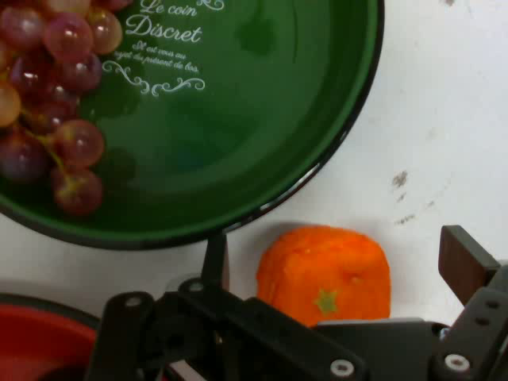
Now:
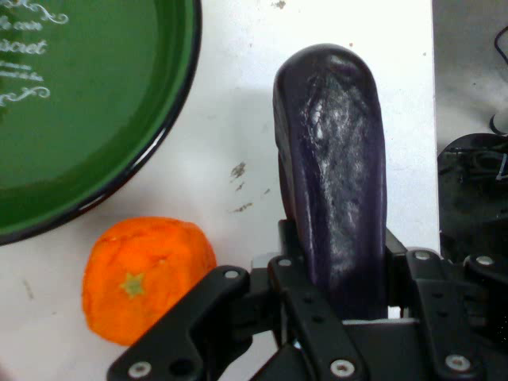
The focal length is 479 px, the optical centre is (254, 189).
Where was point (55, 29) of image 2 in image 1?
[211, 16]
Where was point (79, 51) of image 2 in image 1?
[237, 42]
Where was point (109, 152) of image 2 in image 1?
[270, 152]
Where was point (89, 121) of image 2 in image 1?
[246, 117]
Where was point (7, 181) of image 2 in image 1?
[162, 177]
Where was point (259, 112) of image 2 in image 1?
[423, 117]
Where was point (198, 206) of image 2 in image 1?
[357, 216]
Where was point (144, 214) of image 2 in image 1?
[300, 220]
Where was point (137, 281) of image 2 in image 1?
[331, 298]
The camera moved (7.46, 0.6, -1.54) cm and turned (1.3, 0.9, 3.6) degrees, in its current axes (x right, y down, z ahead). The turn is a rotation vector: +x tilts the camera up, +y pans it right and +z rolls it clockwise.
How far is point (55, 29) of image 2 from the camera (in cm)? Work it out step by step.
Match in image 1: (211, 16)
Lens distortion: small
Corrected for the turn = (211, 16) rotated by (-1.3, -0.9, -3.6) degrees = (193, 31)
Shift in x = 193 − 55 = 138 px
Pixels from centre = 193 − 254 = -61 px
Depth = (focal length × move right − pixels from centre × move ahead) ÷ shift = (479 × 7.46 − (-61) × (-1.54)) ÷ 138 = (3573.34 − 93.94) ÷ 138 = 3479.4 ÷ 138 = 25.2 cm
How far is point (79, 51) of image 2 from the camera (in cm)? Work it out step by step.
Match in image 1: (237, 42)
Lens distortion: small
Corrected for the turn = (237, 42) rotated by (-1.3, -0.9, -3.6) degrees = (221, 55)
Shift in x = 221 − 79 = 142 px
Pixels from centre = 221 − 254 = -33 px
Depth = (focal length × move right − pixels from centre × move ahead) ÷ shift = (479 × 7.46 − (-33) × (-1.54)) ÷ 142 = (3573.34 − 50.82) ÷ 142 = 3522.52 ÷ 142 = 24.8 cm
